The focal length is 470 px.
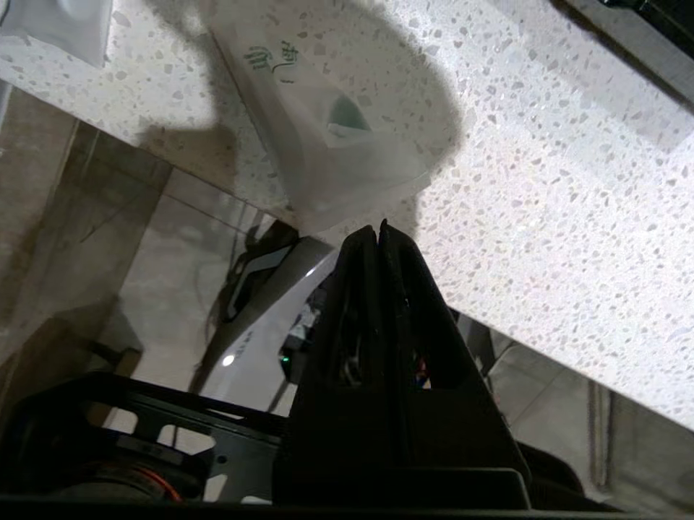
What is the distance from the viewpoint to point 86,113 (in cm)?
19.8

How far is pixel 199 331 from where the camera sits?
128.9 cm

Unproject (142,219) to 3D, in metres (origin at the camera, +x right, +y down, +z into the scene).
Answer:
(-0.482, -0.096, 1.096)

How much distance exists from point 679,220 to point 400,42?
0.522 feet

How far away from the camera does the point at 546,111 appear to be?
205mm

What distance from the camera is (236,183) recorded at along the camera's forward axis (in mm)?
213

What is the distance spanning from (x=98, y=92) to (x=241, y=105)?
6.0 centimetres

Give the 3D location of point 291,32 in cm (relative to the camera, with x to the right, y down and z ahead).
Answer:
(-2.3, -9.2, 19.0)

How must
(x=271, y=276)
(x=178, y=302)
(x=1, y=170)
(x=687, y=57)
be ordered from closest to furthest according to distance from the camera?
(x=687, y=57) < (x=1, y=170) < (x=271, y=276) < (x=178, y=302)

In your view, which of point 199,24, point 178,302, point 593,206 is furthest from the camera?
point 178,302

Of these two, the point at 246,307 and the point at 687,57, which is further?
the point at 246,307

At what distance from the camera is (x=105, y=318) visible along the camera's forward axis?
1243mm

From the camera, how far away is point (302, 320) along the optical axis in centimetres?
103.9

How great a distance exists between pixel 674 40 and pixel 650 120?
62 millimetres

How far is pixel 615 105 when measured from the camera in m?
0.204

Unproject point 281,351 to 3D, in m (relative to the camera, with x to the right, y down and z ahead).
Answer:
(-0.150, 0.208, 1.069)

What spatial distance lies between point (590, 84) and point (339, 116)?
10.8 cm

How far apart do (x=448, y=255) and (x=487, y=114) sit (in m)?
0.068

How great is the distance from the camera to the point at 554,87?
201mm

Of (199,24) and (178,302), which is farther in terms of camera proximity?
(178,302)

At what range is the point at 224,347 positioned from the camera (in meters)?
1.018

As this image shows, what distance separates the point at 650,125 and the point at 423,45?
0.107m

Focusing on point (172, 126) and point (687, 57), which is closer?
point (687, 57)
